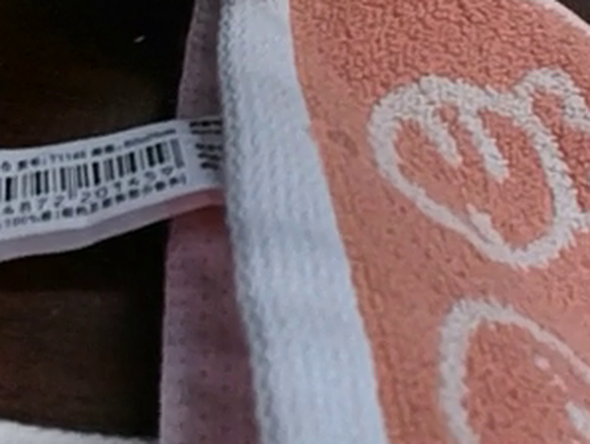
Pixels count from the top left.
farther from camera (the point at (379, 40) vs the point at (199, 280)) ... the point at (379, 40)
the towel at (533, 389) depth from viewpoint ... 8.5 cm
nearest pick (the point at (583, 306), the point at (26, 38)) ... the point at (26, 38)
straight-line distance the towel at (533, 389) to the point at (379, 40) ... 5.8 cm
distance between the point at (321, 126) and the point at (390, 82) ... 2.2 cm
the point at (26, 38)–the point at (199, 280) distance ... 4.1 cm
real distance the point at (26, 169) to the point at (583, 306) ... 9.1 cm
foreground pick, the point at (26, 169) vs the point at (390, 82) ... the point at (26, 169)
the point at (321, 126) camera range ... 8.7 cm
